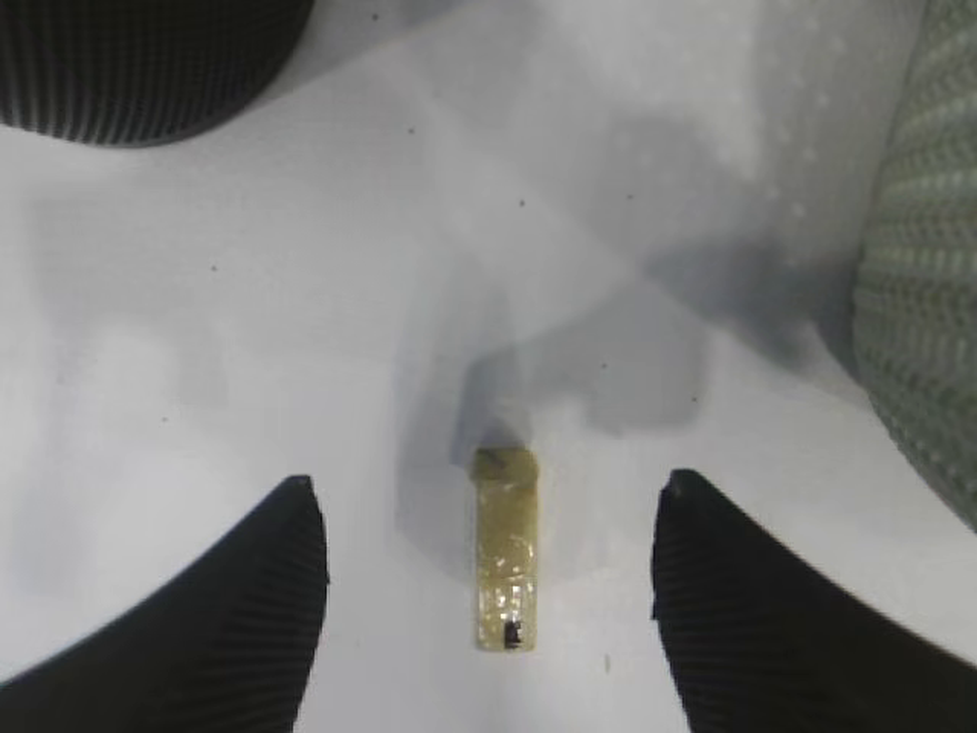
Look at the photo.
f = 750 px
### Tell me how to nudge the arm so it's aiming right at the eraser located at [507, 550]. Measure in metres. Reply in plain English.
The in-plane displacement between the gripper axis and the eraser located at [507, 550] amounts to 0.004 m right and 0.017 m down.

